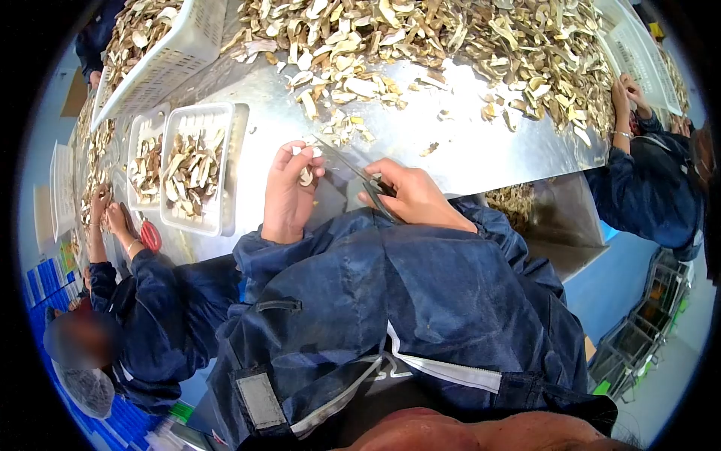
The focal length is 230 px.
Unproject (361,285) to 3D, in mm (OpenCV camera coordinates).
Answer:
(-10, 49, 188)

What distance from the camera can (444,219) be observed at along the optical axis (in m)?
0.290

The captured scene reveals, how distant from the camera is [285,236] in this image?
0.309 metres

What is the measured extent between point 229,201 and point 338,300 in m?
0.331

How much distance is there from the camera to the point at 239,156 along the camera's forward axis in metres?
0.368

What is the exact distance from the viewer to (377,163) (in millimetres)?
306

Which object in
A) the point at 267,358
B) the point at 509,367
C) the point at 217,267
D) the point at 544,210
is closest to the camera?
the point at 509,367

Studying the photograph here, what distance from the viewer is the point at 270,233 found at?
0.298 metres

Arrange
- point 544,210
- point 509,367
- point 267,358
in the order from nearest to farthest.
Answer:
point 509,367
point 267,358
point 544,210

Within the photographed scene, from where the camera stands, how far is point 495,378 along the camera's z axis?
0.116 metres

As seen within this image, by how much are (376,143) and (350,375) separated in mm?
334

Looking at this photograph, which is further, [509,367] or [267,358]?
[267,358]

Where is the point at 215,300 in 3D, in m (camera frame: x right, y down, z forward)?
(-0.487, 0.227, 0.565)

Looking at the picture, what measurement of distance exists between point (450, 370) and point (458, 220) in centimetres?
20.7

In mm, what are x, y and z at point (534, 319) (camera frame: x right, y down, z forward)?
(140, 81, 153)

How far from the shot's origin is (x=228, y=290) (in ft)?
1.959

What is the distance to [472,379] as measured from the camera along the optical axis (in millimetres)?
123

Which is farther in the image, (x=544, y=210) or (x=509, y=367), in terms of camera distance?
(x=544, y=210)

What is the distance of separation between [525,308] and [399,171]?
21.5 cm

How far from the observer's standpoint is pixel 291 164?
0.293 m

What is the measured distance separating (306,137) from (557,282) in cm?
47.8

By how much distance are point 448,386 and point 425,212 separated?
20.7 centimetres
